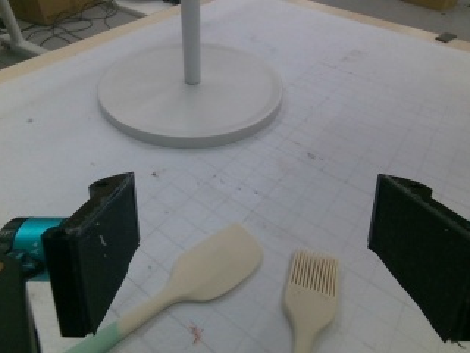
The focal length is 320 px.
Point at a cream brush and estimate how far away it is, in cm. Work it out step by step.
Pixel: (312, 283)
Edge pixels: (284, 298), (337, 308)
Span in the image = √((337 - 284)² + (308 - 298)²) = 54 px
Actual span ≈ 3.3 cm
Distance = focal length · actual span / span in the image = 320 · 3.3 / 54 = 19.6 cm
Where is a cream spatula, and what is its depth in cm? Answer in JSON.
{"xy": [206, 275], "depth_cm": 21.2}
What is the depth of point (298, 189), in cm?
27.2
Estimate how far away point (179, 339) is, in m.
0.18
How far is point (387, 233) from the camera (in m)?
0.09
